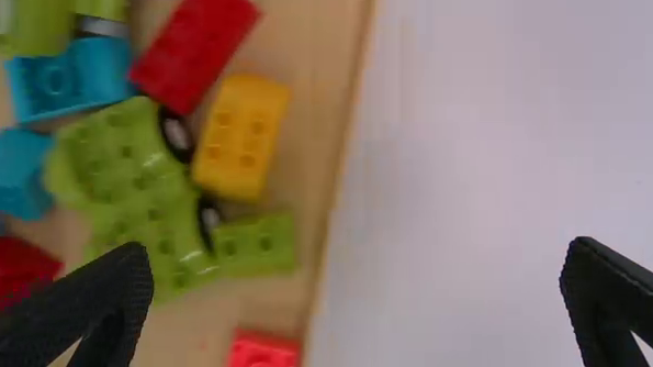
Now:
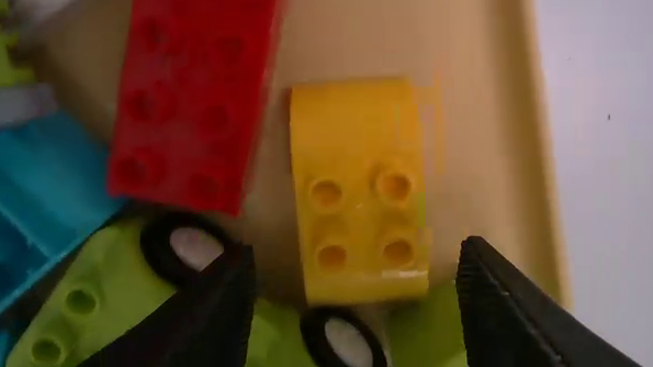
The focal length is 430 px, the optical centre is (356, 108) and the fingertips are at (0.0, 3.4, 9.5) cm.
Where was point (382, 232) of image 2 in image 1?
[243, 149]
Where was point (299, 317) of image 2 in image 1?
[195, 195]
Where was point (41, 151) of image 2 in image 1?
[108, 51]
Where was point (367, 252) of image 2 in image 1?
[231, 156]
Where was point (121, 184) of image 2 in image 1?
[139, 76]
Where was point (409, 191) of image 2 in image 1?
[264, 133]
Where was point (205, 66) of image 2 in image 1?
[199, 40]
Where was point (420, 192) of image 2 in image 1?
[270, 136]
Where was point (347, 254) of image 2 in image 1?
[221, 153]
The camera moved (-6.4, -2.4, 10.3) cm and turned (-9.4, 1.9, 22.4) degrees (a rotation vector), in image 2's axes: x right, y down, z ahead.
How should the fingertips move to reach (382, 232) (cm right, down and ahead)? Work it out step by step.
Match in image 1: (243, 149)
Lens distortion: small
Corrected for the turn = (243, 149) rotated by (9.4, -1.9, -22.4) degrees = (240, 123)
Disparity in x = 240 - 382 = -142 px
Pixels from centre = 240 - 356 = -116 px
Depth = (focal length * move right - pixels from centre * move ahead) / disparity = (430 * (-6.4) - (-116) * 10.3) / (-142) = (-2752 - (-1194.8)) / (-142) = -1557.2 / (-142) = 11.0 cm
Right of the camera = (x - centre x) * depth / focal length = (382 - 356) * 11.0 / 430 = 0.7 cm
Down from the camera = (y - centre y) * depth / focal length = (232 - 108) * 11.0 / 430 = 3.2 cm
Offset = (right, down, depth) - fingertips = (0.7, 3.2, 11.0) - (0.0, 3.4, 9.5) = (0.7, -0.2, 1.5) cm
Between the fingers? maybe
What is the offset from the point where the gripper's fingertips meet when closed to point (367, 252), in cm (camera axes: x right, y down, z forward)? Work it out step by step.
Match in image 1: (231, 156)
Lens distortion: small
Corrected for the turn = (231, 156) rotated by (9.4, -1.9, -22.4) degrees = (232, 134)
Disparity in x = 232 - 367 = -135 px
Pixels from centre = 232 - 356 = -124 px
Depth = (focal length * move right - pixels from centre * move ahead) / disparity = (430 * (-6.4) - (-124) * 10.3) / (-135) = (-2752 - (-1277.2)) / (-135) = -1474.8 / (-135) = 10.9 cm
Right of the camera = (x - centre x) * depth / focal length = (367 - 356) * 10.9 / 430 = 0.3 cm
Down from the camera = (y - centre y) * depth / focal length = (252 - 108) * 10.9 / 430 = 3.7 cm
Offset = (right, down, depth) - fingertips = (0.3, 3.7, 10.9) - (0.0, 3.4, 9.5) = (0.3, 0.3, 1.4) cm
Between the fingers? maybe
